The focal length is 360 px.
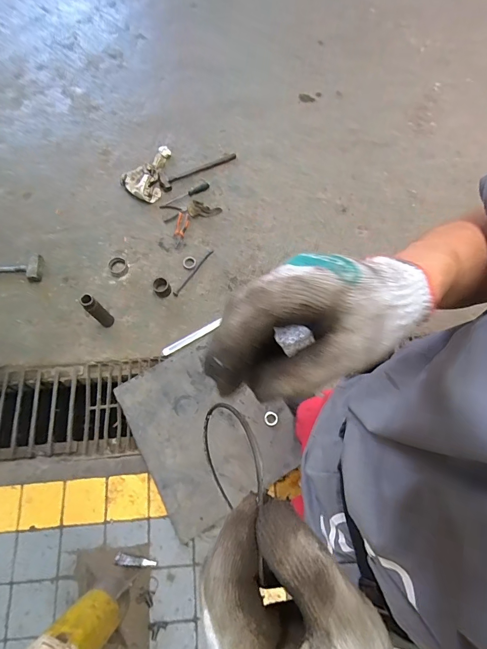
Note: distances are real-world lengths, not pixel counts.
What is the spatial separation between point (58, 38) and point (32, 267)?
1.280 meters

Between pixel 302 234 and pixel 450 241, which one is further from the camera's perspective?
pixel 302 234

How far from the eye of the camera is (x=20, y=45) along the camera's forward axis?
5.953 ft

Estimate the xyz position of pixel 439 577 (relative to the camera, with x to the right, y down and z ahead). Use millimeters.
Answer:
(143, 184, 261)

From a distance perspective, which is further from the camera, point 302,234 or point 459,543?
point 302,234

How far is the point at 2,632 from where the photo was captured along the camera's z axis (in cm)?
112.9

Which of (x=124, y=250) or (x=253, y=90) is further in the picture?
(x=253, y=90)

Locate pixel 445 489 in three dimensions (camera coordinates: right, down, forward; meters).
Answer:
(0.147, 0.120, 0.260)

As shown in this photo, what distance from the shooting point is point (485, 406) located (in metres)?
0.226

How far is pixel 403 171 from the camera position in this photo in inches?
69.38

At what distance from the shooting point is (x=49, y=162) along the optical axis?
1.695 metres

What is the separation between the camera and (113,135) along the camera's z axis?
1.751 m

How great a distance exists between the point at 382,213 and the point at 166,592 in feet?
5.645

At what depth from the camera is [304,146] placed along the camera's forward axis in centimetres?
178.8

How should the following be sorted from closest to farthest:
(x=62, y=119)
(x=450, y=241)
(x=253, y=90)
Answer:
(x=450, y=241) → (x=62, y=119) → (x=253, y=90)

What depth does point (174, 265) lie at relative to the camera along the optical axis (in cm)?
159.0

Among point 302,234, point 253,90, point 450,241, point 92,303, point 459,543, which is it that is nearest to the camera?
point 459,543

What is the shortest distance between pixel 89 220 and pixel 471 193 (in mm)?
1780

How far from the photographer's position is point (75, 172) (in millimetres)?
1686

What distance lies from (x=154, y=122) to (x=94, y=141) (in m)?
0.306

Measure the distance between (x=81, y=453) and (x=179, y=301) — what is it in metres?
0.714

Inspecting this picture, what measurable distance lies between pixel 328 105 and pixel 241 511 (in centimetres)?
214.9

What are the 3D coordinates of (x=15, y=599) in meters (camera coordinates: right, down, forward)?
(-0.740, 0.892, 1.157)
